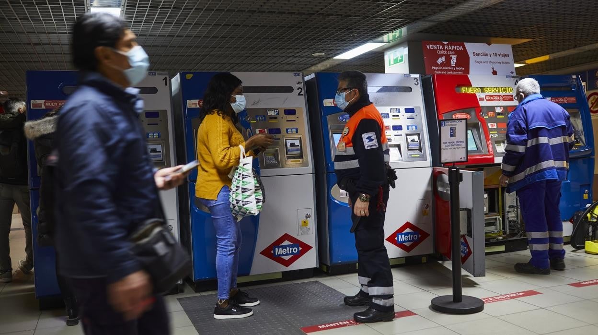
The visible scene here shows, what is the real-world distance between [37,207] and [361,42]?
4.82 meters

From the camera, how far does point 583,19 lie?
6.57m

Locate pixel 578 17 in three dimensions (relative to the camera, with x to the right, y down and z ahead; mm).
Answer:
(3479, -1863, 6426)

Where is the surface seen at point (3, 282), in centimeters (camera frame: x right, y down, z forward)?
(-291, 113, 507)

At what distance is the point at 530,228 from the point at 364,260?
6.59 feet

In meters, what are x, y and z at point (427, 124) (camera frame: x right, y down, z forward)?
(1.34, -0.45, 5.37)

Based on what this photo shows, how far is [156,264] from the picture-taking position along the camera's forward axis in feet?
5.12

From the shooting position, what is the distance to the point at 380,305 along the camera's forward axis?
361cm

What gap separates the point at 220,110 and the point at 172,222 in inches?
49.7

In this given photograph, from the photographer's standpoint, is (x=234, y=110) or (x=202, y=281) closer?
(x=234, y=110)

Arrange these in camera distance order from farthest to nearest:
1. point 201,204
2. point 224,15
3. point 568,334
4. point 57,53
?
point 57,53
point 224,15
point 201,204
point 568,334

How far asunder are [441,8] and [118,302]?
4.95m

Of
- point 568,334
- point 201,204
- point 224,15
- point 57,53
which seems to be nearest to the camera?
point 568,334

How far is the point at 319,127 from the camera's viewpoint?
15.9ft

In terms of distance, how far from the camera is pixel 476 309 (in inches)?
147

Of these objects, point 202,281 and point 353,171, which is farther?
point 202,281

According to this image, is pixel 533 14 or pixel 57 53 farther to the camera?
pixel 57 53

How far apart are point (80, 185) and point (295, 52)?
6803 millimetres

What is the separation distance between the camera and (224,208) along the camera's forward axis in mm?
3645

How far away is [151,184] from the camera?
165 centimetres

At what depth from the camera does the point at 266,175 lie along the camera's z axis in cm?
459

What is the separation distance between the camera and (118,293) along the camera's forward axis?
1.46 meters

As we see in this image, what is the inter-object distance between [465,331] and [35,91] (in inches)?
143
